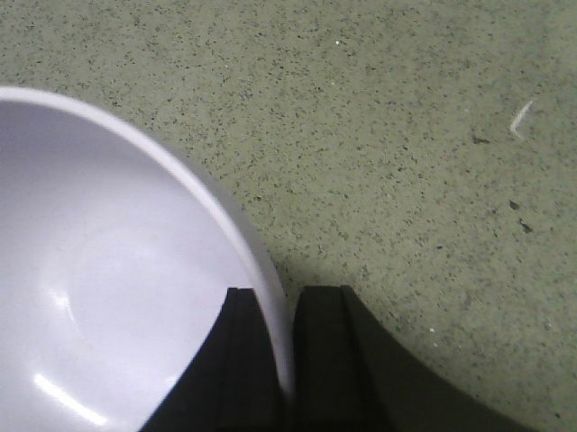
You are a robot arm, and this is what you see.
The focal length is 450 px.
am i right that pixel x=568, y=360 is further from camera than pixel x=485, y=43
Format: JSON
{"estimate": false}
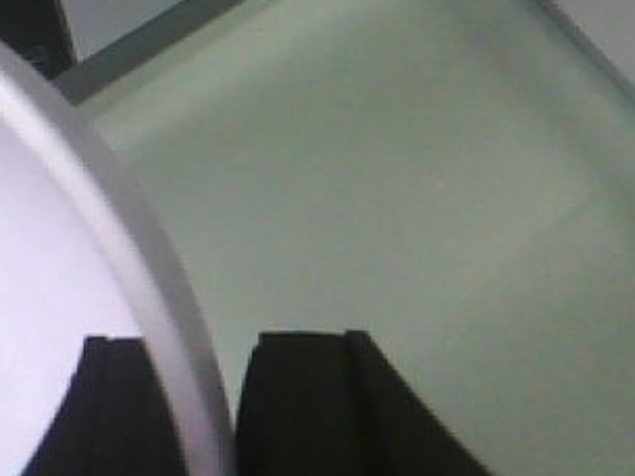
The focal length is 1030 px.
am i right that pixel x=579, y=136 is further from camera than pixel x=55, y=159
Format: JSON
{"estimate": true}
